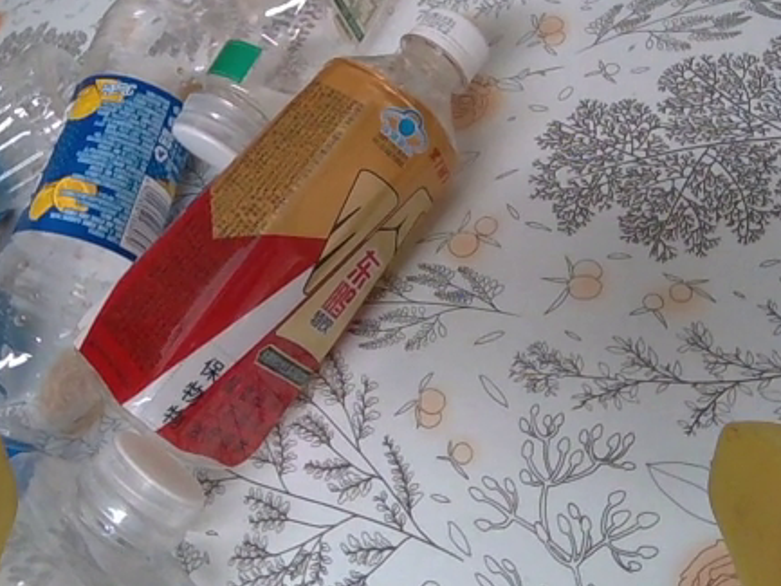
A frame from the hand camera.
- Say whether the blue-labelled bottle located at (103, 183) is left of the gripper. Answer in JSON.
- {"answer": true}
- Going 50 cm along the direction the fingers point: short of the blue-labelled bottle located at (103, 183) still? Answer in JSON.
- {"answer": false}
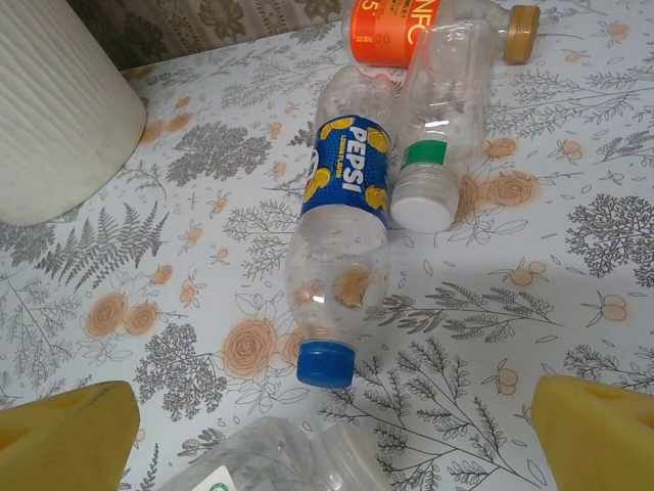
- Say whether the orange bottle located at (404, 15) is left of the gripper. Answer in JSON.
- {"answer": false}
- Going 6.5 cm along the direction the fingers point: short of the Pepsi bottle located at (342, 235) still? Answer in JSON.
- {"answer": true}
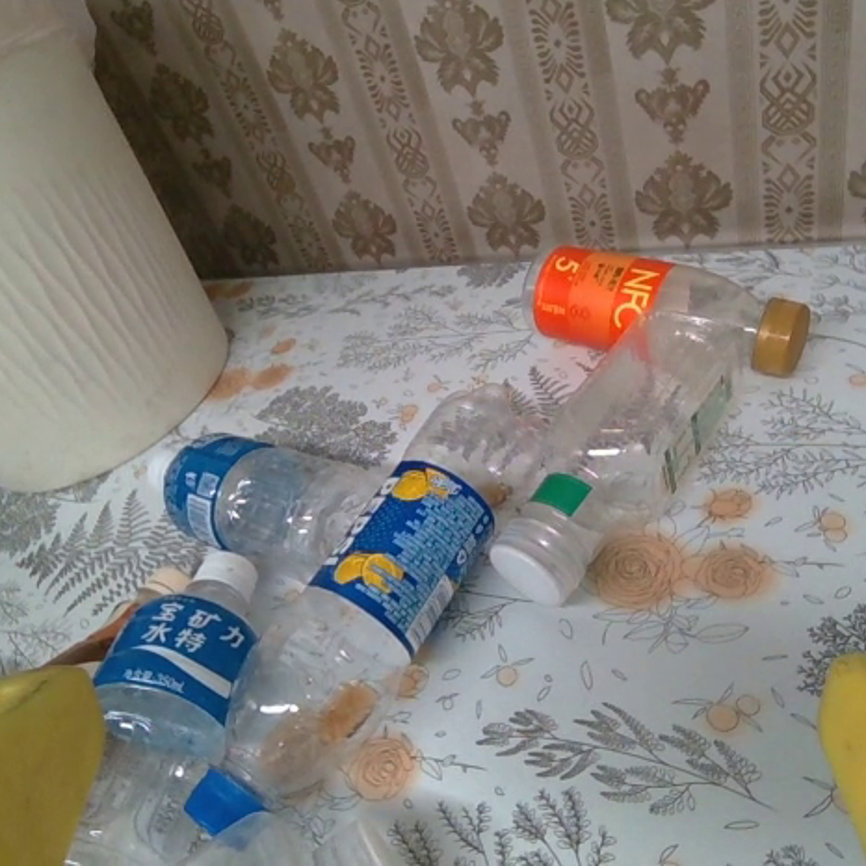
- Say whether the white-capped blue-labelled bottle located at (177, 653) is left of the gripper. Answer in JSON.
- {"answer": true}
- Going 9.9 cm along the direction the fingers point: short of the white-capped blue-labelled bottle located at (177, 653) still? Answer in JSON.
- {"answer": true}
